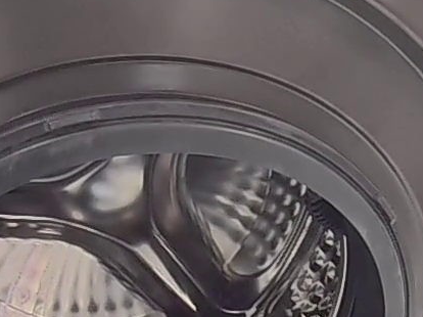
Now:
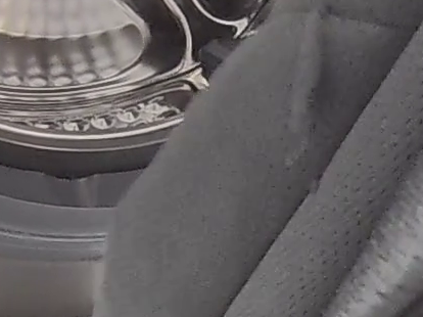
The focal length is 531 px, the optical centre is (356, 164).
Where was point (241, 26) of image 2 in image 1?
out of view
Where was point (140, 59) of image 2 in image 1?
out of view
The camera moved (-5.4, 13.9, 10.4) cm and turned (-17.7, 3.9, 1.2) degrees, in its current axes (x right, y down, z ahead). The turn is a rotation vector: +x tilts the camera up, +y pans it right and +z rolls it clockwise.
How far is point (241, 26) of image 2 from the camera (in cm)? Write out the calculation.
Match in image 1: out of view, so can't triangulate
Estimated depth ≈ 55.1 cm
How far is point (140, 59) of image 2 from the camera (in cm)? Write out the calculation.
Match in image 1: out of view, so can't triangulate
Estimated depth ≈ 50.3 cm
